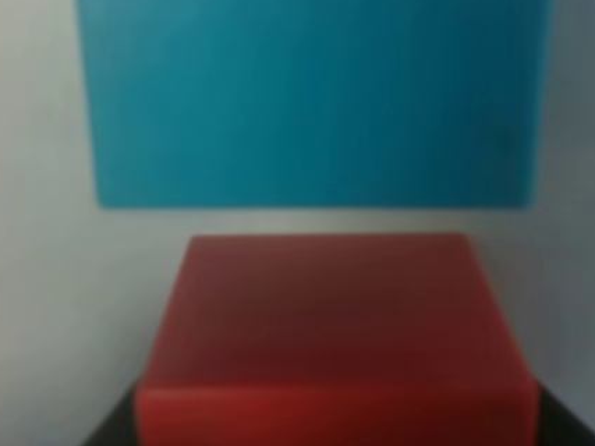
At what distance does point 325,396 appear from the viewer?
0.099 m

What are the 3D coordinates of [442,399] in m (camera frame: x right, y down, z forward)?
(0.017, 0.020, 0.099)

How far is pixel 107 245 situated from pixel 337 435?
2.08 inches

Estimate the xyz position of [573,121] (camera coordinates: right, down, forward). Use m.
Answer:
(0.041, -0.015, 0.126)

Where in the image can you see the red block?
(335, 375)

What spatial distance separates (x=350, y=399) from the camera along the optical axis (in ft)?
0.326

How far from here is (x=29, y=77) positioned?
124 millimetres

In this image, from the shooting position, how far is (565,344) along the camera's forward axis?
0.461 ft

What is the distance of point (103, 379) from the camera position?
14.4 cm

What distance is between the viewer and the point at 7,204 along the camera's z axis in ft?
0.432

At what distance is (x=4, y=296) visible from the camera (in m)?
0.137

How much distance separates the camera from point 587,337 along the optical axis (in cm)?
14.0
